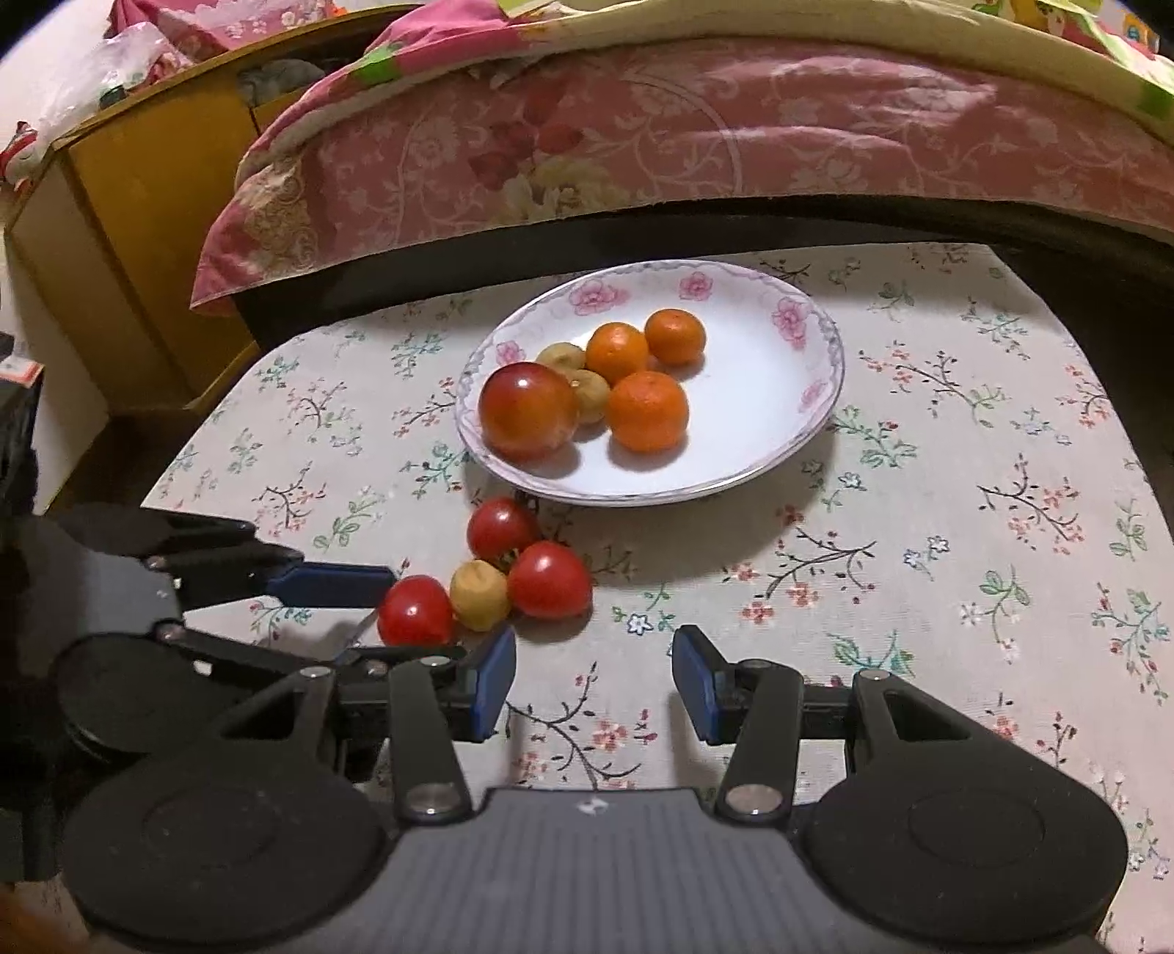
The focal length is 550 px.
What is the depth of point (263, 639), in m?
0.220
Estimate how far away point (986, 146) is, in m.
0.207
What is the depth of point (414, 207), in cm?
33.9
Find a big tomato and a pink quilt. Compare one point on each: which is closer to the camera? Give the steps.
Big tomato: pixel (529, 410), depth ~ 21.7 cm
Pink quilt: pixel (587, 132), depth ~ 28.2 cm
Depths: 21.7 < 28.2
Answer: big tomato
